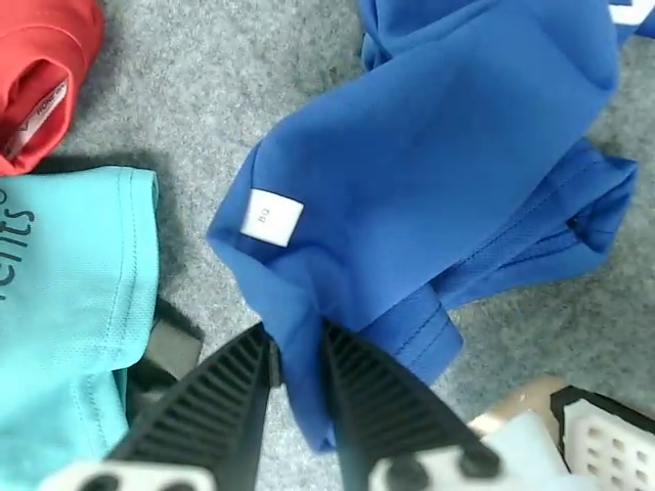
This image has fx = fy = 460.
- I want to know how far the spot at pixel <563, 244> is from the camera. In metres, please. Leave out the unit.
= 0.179
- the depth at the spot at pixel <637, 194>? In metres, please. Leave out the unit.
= 0.193
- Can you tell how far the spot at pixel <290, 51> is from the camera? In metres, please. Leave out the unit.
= 0.209
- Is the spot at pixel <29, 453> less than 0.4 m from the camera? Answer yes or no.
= yes
